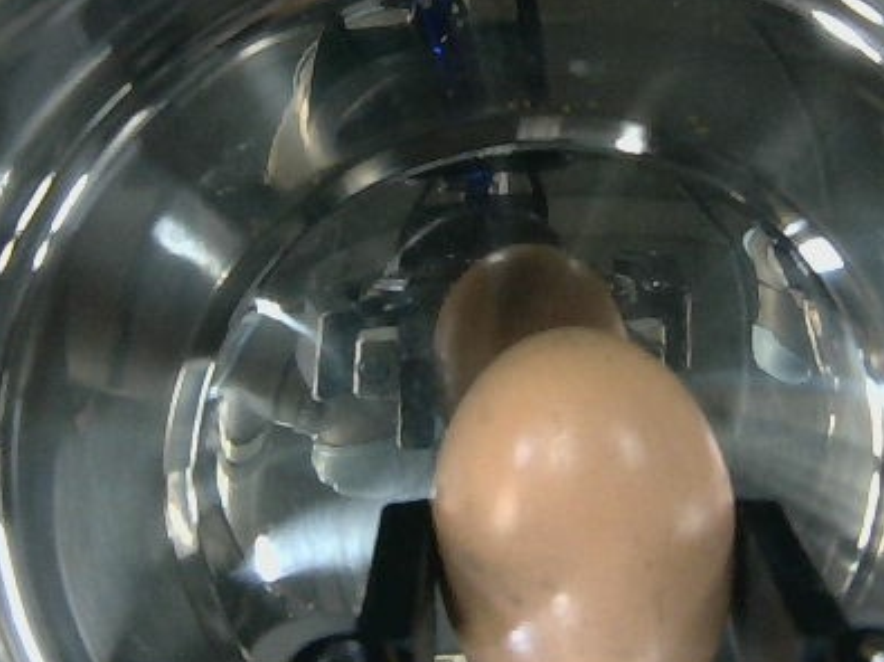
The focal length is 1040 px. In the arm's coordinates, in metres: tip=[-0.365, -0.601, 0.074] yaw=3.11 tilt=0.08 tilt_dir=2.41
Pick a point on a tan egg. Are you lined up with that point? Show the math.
Tan egg: pixel (580, 477)
Where the gripper would land: (580, 562)
Gap right in the picture: about -0.003 m
Gap up in the picture: about 0.023 m
Picture right, in the arm's axes = (cos(yaw), sin(yaw)) = (cos(3.11), sin(3.11)) = (-1.000, 0.032)
Picture up, in the arm's axes = (-sin(yaw), cos(yaw)) = (-0.032, -1.000)
Move = gap right * picture right + gap up * picture up = -0.003 * (-1.000, 0.032) + 0.023 * (-0.032, -1.000) = (0.002, -0.023) m
Target = tip + move = (-0.365, -0.601) + (0.002, -0.023) = (-0.363, -0.624) m
Distance to move = sqrt(0.002^2 + (-0.023)^2) = 0.023 m
Lined up (within 0.02 m)? 0.023 >= 0.02, so no
